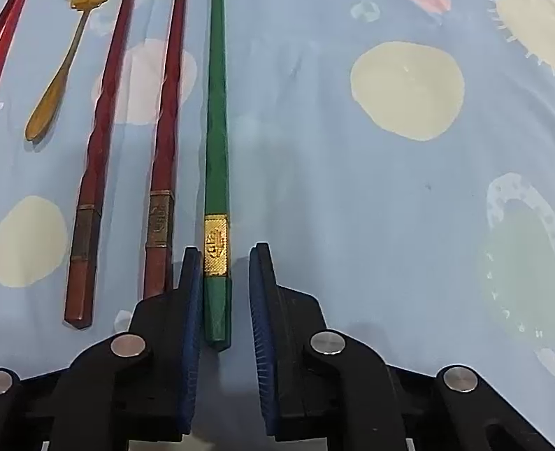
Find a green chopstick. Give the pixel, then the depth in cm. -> x=215, y=132, 14.8 cm
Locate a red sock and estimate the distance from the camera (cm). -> Not found.
